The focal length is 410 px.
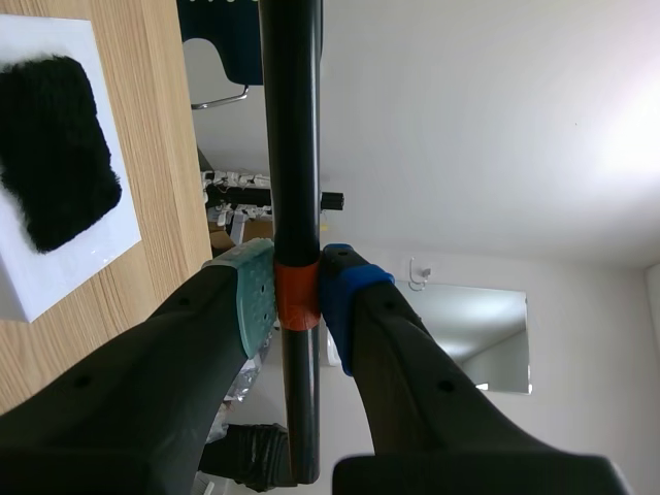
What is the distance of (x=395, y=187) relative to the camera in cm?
203.3

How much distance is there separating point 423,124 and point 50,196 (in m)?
1.581

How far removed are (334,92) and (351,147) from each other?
315 mm

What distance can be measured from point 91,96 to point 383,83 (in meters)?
1.394

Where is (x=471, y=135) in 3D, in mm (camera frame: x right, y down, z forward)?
(555, -451, 1650)

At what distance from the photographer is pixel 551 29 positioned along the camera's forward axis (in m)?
1.225

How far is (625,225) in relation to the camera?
6.610 feet

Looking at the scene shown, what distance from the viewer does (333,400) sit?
2302mm

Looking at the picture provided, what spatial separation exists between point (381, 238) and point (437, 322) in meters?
0.606

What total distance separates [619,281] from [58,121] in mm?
2810

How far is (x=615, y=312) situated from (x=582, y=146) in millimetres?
1193

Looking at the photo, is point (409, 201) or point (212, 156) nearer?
point (212, 156)

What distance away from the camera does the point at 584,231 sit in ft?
6.935

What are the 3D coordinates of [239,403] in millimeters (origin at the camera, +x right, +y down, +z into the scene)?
(-554, 909, 2302)

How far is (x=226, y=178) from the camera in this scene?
183.9 centimetres

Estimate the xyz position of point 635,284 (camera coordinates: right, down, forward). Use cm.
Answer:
(175.0, 22.7, 232.7)

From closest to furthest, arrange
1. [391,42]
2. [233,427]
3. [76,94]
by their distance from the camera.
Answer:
[76,94] < [391,42] < [233,427]

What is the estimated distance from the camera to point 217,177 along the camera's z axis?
1.840m

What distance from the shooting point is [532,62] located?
52.17 inches

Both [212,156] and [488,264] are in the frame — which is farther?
[488,264]

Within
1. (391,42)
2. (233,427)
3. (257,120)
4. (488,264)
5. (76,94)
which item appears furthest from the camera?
(488,264)

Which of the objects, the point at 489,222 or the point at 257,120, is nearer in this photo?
the point at 257,120

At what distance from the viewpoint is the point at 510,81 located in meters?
1.403
